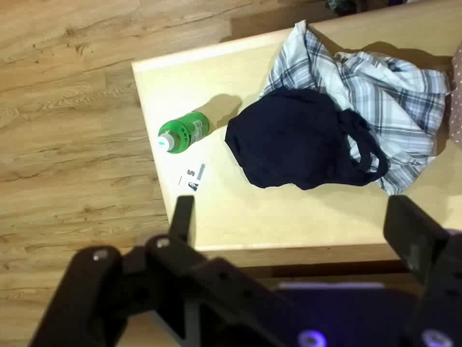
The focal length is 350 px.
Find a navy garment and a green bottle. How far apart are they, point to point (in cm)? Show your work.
Navy garment: at (291, 140), depth ≈ 73.1 cm
Green bottle: at (186, 130), depth ≈ 68.7 cm
Gap in the image plane ≈ 21.5 cm
Depth gap = 73.1 - 68.7 = 4.4 cm
Total distance = √(gap in the image plane² + depth gap²) = √(21.5² + 4.4²) = 21.9 cm
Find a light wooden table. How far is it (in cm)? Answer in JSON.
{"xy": [243, 207], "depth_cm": 86.9}
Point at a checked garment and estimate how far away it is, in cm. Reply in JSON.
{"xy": [403, 101], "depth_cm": 63.7}
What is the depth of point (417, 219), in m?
0.136
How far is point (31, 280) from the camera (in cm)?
179.9
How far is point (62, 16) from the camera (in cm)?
132.0
